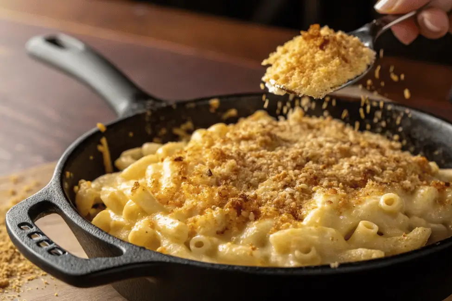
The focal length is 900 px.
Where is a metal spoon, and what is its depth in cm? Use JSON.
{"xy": [366, 40], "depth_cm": 55.4}
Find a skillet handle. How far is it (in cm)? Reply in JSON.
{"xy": [64, 259], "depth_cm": 42.1}
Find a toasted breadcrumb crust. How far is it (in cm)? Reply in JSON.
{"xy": [282, 170], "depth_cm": 51.6}
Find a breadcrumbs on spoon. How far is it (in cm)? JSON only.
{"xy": [316, 63], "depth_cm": 52.8}
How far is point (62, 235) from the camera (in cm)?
55.7
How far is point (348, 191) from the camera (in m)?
0.506
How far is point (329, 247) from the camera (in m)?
0.467
